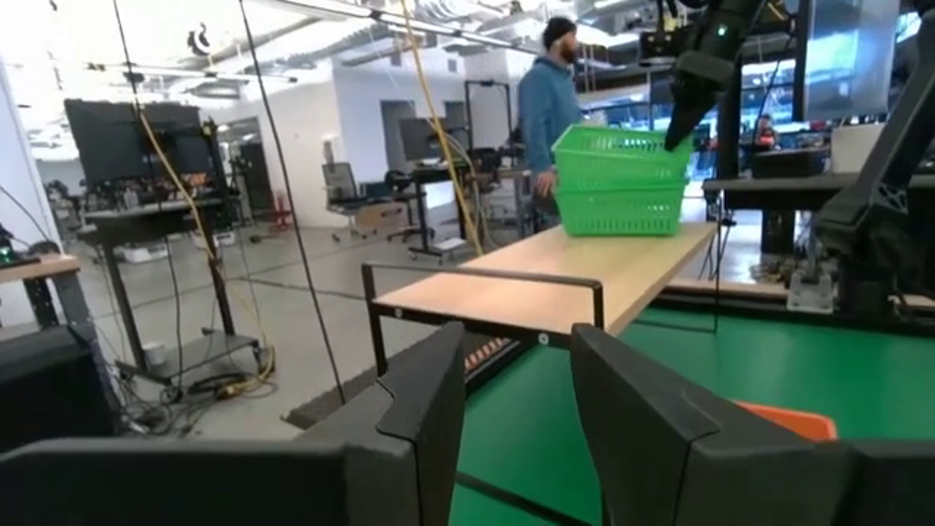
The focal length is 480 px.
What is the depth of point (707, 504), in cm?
5.5
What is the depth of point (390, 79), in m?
5.428
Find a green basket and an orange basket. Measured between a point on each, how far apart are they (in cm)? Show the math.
Green basket: pixel (608, 158), depth ≈ 51.8 cm
Orange basket: pixel (813, 422), depth ≈ 31.9 cm
Offset across the image ≈ 24.0 cm
Depth offset = 51.8 - 31.9 = 19.9 cm
Total distance = sqrt(offset across the image^2 + depth offset^2) = sqrt(24.0^2 + 19.9^2) = 31.2 cm
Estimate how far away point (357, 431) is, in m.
0.061
